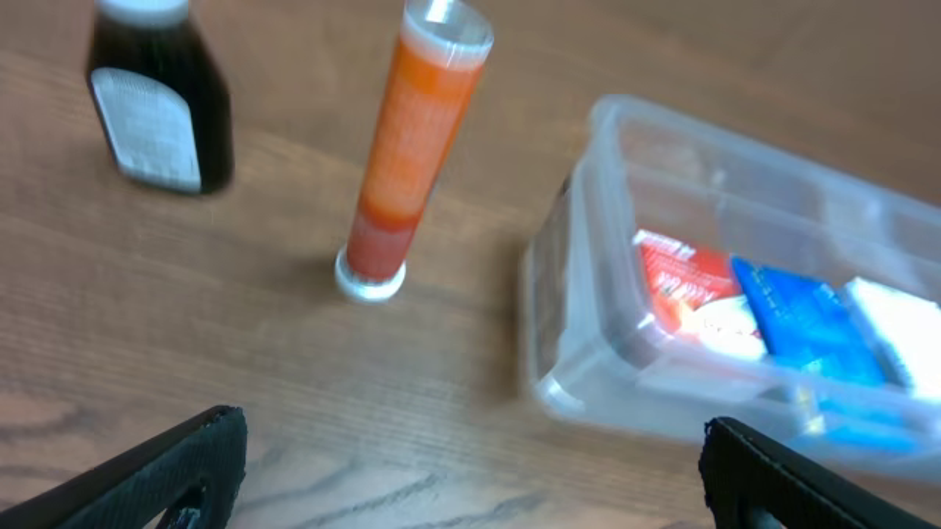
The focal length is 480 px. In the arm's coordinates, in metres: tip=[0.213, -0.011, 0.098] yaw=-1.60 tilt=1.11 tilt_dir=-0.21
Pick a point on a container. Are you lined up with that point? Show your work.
Container: pixel (678, 178)
Where the gripper would land if lowered vertically: (368, 517)
Offset right in the picture ≈ 0.130 m
Offset up in the picture ≈ 0.158 m
Picture right, in the arm's axes = (cos(yaw), sin(yaw)) = (cos(-1.60), sin(-1.60)) = (-0.029, -1.000)
Picture up, in the arm's axes = (-sin(yaw), cos(yaw)) = (1.000, -0.029)
Move = offset right × picture right + offset up × picture up = 0.130 × (-0.029, -1.000) + 0.158 × (1.000, -0.029) = (0.154, -0.135) m
Target = tip + move = (0.213, -0.011) + (0.154, -0.135) = (0.367, -0.146) m
Distance to move = √(0.154² + (-0.135)²) = 0.205 m
Lined up (within 0.02 m)? 0.205 ≥ 0.02, so no
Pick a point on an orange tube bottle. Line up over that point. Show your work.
Orange tube bottle: pixel (446, 36)
Where the gripper would land if lowered vertically: (368, 517)
Offset right in the picture ≈ -0.016 m, ignoring height (the point only appears right of the landing spot because of the viewpoint)
Offset up in the picture ≈ 0.103 m
Picture right, in the arm's axes = (cos(yaw), sin(yaw)) = (cos(-1.60), sin(-1.60)) = (-0.029, -1.000)
Picture up, in the arm's axes = (-sin(yaw), cos(yaw)) = (1.000, -0.029)
Move = offset right × picture right + offset up × picture up = -0.016 × (-0.029, -1.000) + 0.103 × (1.000, -0.029) = (0.103, 0.013) m
Target = tip + move = (0.213, -0.011) + (0.103, 0.013) = (0.316, 0.002) m
Distance to move = √(0.103² + 0.013²) = 0.104 m
Lined up already (within 0.02 m)? 0.104 ≥ 0.02, so no
